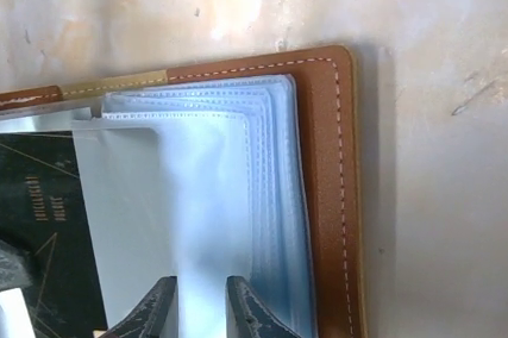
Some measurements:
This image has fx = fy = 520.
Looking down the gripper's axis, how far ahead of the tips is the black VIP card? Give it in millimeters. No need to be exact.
32 mm in the pointing direction.

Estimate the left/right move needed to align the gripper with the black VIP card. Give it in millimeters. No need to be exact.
53 mm to the left to line up with the black VIP card.

